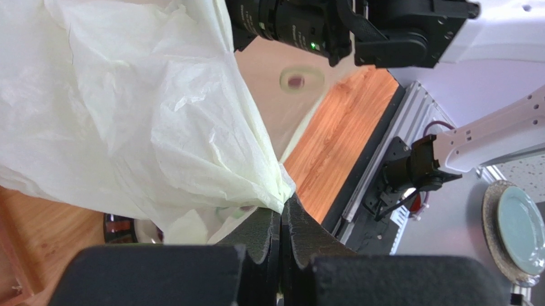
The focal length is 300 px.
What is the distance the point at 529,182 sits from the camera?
0.825m

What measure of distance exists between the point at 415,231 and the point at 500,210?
0.976 feet

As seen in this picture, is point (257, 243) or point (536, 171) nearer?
point (257, 243)

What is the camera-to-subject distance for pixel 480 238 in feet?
2.284

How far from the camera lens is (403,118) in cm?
68.8

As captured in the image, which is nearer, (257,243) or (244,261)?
(244,261)

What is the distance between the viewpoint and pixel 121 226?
0.347 m

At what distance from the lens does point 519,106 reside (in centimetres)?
37.3

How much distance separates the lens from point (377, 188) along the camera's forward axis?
0.574 m

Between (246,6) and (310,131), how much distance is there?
0.306 m

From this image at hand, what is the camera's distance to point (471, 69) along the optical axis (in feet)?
2.164

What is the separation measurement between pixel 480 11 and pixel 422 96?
0.599 meters

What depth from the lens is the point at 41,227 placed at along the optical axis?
33.1cm

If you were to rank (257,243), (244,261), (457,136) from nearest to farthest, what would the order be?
1. (244,261)
2. (257,243)
3. (457,136)

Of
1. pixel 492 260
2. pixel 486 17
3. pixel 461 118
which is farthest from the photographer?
pixel 461 118

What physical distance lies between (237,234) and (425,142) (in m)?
0.503

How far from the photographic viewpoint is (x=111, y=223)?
342 millimetres

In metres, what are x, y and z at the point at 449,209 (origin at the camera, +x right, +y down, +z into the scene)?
(0.413, 0.133, 0.668)

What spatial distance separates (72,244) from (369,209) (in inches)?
18.27

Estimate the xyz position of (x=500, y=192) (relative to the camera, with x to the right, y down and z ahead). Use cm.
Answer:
(59.9, 10.4, 74.2)

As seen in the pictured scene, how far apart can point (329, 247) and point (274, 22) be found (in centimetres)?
23.8

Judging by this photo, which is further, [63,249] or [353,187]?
[353,187]

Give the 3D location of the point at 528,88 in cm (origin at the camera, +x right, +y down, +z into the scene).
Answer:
(55.8, -14.0, 61.6)
